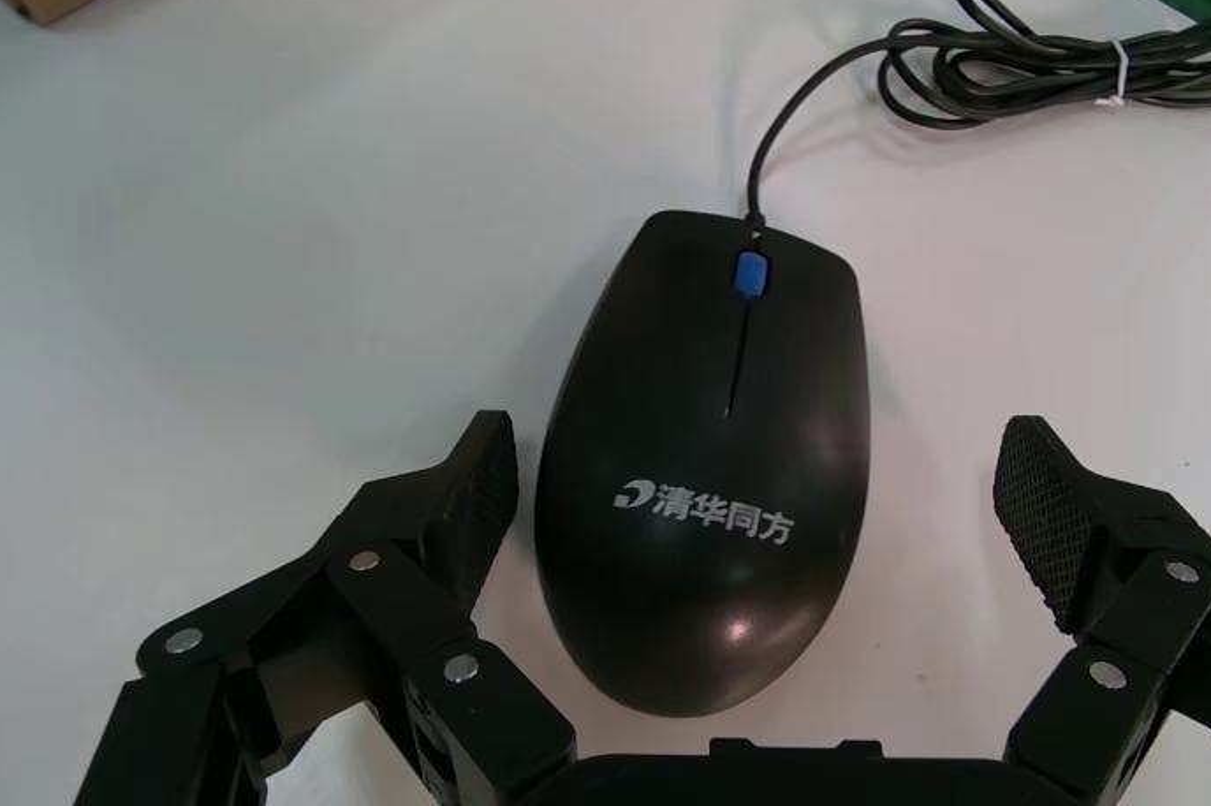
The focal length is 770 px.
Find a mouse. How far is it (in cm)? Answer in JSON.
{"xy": [708, 435], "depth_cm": 12.9}
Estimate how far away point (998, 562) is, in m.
0.164
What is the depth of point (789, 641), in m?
0.126
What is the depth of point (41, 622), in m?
0.124
